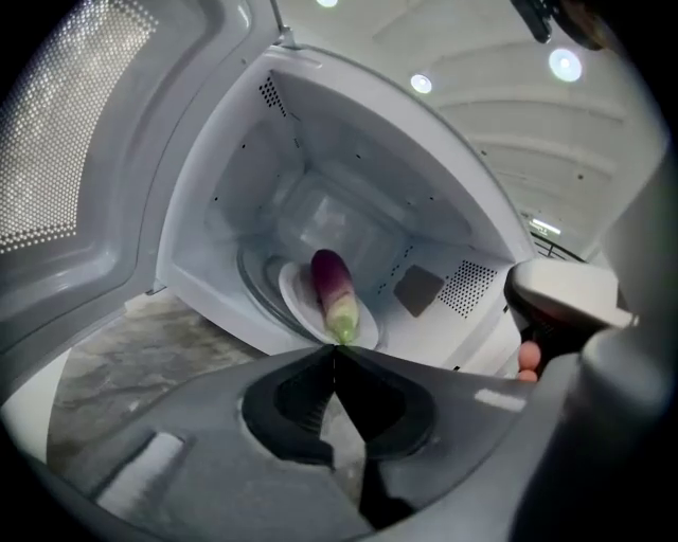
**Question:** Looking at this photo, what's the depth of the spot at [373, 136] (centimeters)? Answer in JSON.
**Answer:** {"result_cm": 10.5}

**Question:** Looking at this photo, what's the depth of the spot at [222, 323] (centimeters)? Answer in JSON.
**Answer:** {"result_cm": 11.3}

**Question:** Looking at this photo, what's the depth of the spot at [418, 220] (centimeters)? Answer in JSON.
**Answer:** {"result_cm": 26.5}

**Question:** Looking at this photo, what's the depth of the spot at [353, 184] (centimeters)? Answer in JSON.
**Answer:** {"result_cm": 29.0}

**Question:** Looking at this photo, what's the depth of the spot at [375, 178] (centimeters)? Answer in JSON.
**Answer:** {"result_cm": 22.7}

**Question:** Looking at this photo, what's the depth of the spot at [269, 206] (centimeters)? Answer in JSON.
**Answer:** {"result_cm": 29.4}

